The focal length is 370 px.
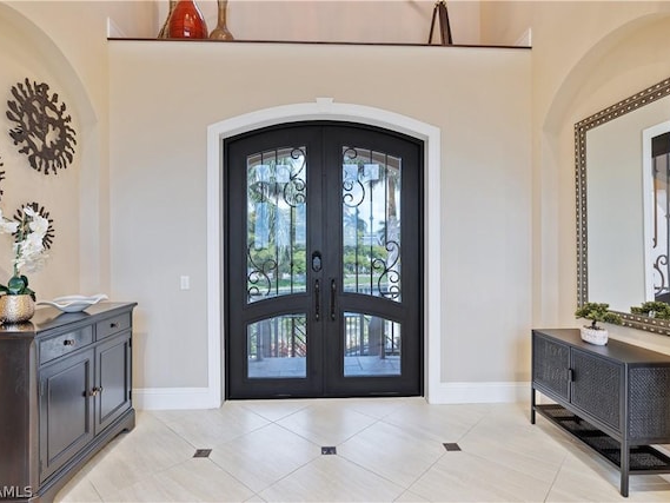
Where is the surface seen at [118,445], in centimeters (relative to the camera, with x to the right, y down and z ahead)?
(-159, 143, 267)

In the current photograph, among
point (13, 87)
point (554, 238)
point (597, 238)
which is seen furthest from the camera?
point (554, 238)

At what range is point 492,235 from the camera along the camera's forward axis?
3506 millimetres

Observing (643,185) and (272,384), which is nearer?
(643,185)

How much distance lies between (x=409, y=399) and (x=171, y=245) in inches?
105

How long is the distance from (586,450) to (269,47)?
13.5ft

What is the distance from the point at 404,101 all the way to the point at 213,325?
107 inches

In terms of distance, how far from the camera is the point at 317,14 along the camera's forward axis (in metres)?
4.16

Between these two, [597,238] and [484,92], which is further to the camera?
[484,92]

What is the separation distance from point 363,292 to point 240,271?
122 centimetres

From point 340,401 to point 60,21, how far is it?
3860mm

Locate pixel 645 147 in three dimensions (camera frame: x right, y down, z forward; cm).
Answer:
(206, -69, 251)

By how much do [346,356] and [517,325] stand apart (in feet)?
5.41

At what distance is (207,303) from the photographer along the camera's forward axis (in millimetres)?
3332

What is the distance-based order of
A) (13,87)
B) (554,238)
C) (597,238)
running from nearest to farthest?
(13,87)
(597,238)
(554,238)

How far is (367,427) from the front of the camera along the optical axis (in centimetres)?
299

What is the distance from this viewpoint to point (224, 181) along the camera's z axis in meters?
3.50

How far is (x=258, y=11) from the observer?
4093mm

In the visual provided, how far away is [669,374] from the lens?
218 cm

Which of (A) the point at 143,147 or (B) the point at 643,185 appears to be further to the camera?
(A) the point at 143,147

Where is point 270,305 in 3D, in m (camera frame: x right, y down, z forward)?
(-0.64, 0.53, 3.59)

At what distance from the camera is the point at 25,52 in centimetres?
257

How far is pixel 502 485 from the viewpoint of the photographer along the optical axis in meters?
2.26
